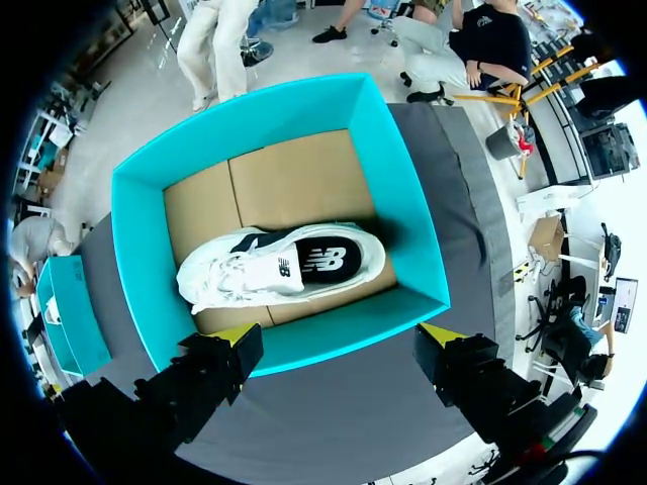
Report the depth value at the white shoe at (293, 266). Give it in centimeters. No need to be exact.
Roughly 22 cm.
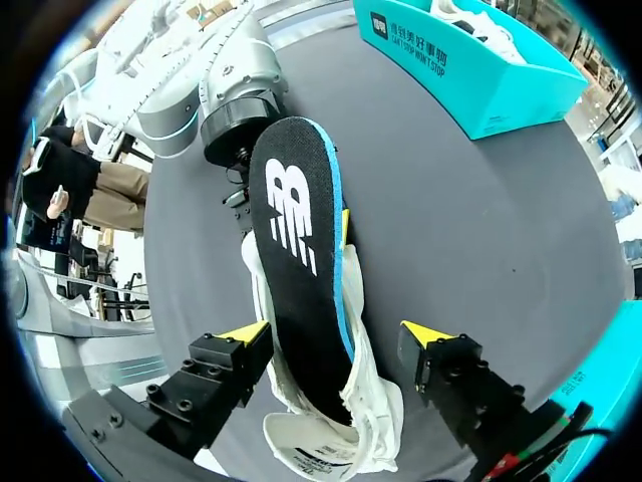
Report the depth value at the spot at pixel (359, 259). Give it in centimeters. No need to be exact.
Roughly 23 cm.
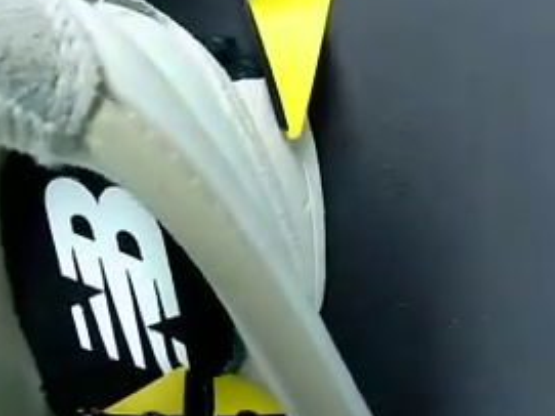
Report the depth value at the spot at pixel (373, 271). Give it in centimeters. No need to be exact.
Roughly 13 cm.
